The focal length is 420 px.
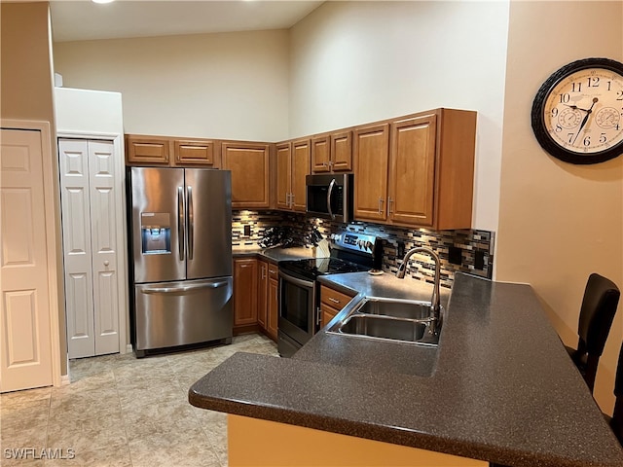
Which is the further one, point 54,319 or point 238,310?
point 238,310

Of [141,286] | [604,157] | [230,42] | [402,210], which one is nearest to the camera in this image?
[604,157]

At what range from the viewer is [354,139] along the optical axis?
3367 millimetres

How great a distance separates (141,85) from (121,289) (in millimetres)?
2189

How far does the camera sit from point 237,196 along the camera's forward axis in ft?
15.4

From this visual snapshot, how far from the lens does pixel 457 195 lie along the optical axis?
2740 millimetres

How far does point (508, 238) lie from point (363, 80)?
201cm

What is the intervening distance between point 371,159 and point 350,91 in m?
1.13

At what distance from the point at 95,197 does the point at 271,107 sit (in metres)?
2.29

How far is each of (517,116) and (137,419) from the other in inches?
126

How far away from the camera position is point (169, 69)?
465 cm

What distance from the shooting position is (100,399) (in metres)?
3.23

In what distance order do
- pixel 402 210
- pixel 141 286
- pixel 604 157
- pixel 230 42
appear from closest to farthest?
pixel 604 157 → pixel 402 210 → pixel 141 286 → pixel 230 42

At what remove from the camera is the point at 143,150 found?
428 centimetres

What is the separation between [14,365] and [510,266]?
12.3 ft

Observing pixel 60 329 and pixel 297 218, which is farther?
pixel 297 218

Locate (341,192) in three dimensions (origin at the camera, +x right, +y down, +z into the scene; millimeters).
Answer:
(247, -344, 3510)

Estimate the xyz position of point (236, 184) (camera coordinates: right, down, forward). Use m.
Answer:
(-0.83, -0.54, 4.67)

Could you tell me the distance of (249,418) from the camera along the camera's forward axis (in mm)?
1110

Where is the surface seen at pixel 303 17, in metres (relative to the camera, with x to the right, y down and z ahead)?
(-0.09, -2.41, 4.70)

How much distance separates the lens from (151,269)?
400 cm

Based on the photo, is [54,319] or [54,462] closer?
[54,462]

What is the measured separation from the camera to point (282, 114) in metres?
5.23
